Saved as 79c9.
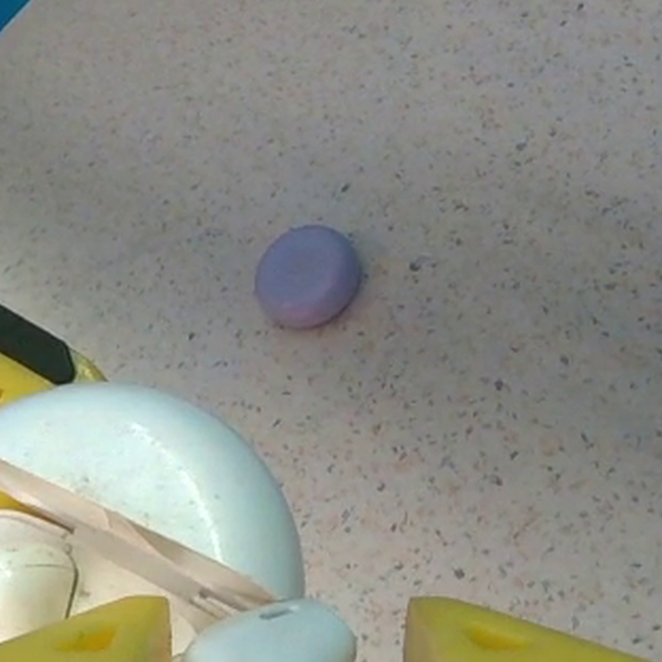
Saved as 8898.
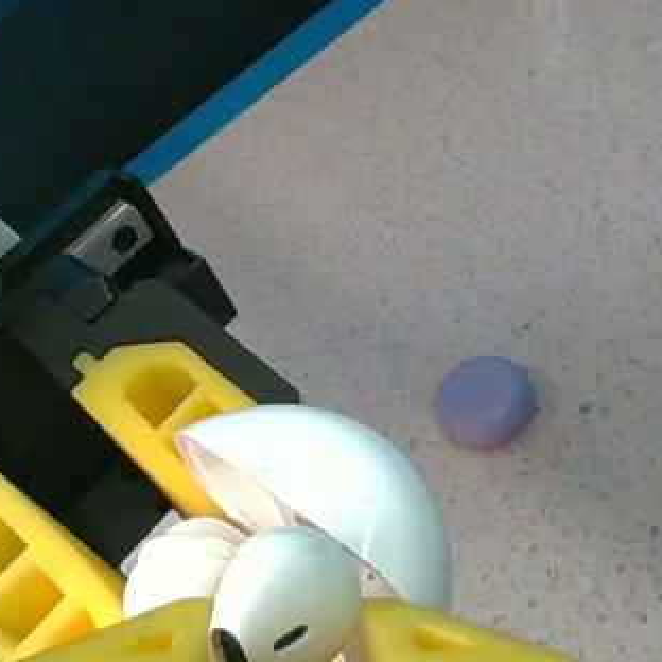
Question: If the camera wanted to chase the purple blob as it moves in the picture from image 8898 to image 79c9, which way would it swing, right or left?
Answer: Left.

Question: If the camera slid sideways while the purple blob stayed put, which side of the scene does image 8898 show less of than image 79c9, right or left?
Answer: Right.

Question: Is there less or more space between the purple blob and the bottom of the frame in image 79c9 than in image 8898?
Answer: More.

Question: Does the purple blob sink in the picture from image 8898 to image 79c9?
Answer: No.

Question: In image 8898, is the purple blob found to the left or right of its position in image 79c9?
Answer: Right.

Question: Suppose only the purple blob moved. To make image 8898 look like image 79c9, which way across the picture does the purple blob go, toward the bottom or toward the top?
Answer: Toward the top.

